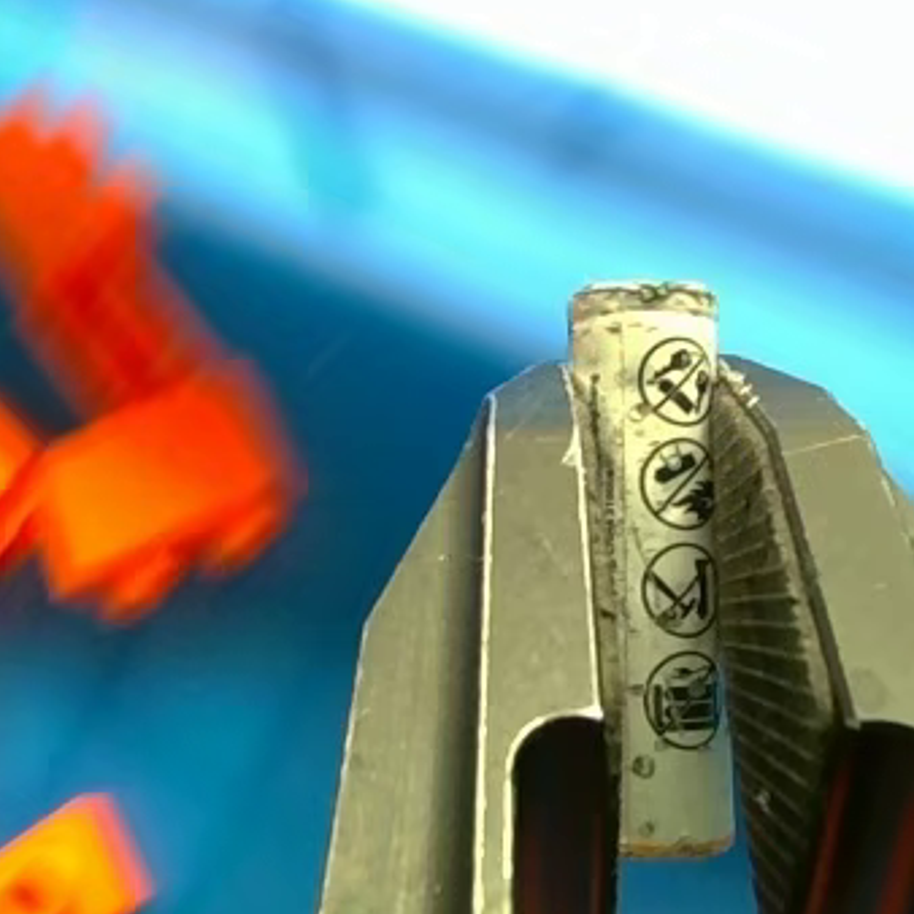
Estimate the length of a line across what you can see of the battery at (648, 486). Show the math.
Physical span ≈ 4.7 cm
Edges: (641, 282), (661, 855)
Span in pixels = sqrt((661 - 641)^2 + (855 - 282)^2) = 573 px
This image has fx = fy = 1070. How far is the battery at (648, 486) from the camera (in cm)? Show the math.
Depth = focal length * physical span / span in pixels = 1070 * 4.7 / 573 = 8.8 cm
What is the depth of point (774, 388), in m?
0.085
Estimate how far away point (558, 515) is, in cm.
6.9
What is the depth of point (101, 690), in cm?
15.5
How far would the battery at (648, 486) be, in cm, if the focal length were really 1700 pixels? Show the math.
Depth = focal length * physical span / span in pixels = 1700 * 4.7 / 573 = 13.9 cm
